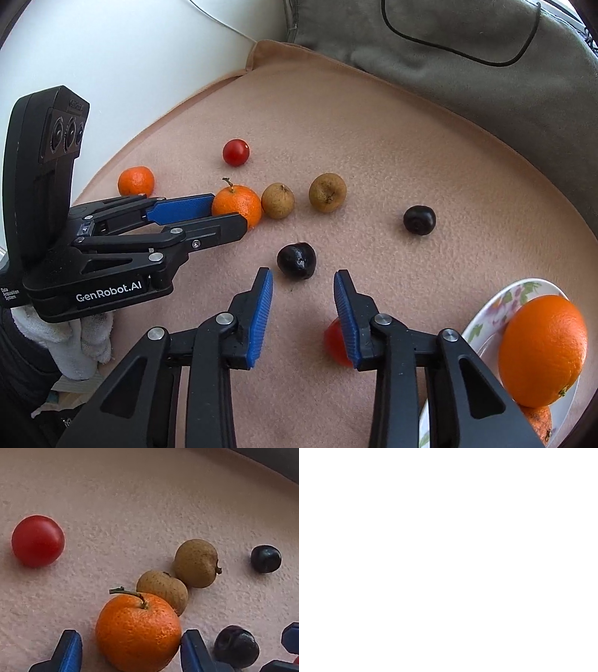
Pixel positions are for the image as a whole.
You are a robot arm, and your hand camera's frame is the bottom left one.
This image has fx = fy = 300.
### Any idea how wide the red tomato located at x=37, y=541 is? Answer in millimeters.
~26 mm

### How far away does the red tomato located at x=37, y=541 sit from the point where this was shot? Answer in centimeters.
~13.2 cm

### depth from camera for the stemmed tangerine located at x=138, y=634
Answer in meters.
~0.112 m

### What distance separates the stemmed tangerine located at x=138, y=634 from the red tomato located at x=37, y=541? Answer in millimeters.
~63 mm

